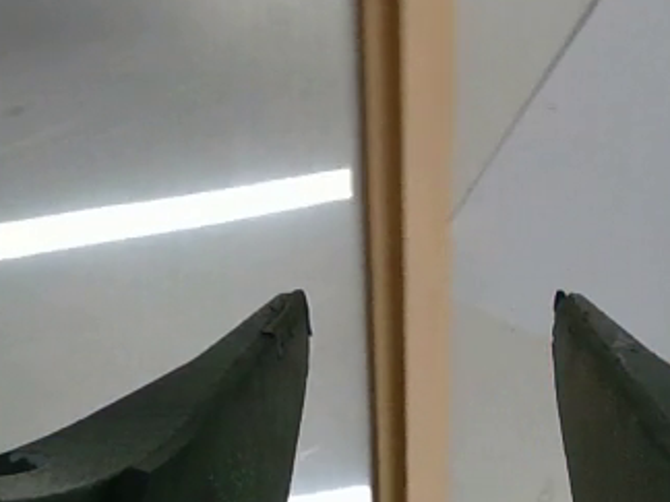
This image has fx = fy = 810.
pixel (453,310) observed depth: 277 mm.
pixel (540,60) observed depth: 246 mm.
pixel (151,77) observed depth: 209 mm.
